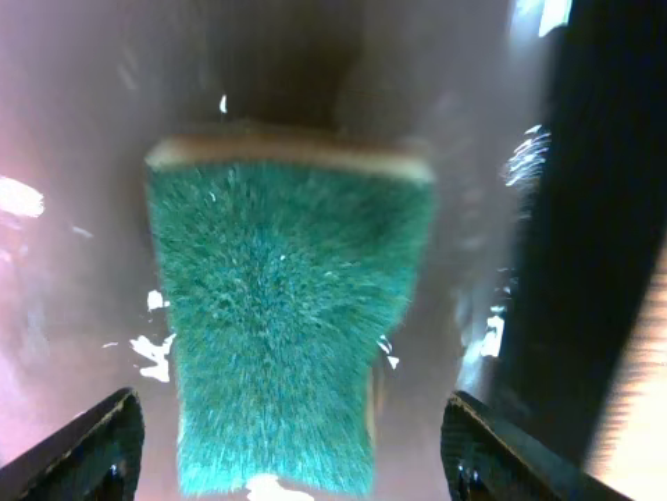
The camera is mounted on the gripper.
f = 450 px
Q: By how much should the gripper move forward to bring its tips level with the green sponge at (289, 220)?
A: 29 millimetres
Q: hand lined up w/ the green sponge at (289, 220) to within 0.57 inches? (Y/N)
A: N
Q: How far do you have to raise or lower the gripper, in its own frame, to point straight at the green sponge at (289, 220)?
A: up: 33 millimetres
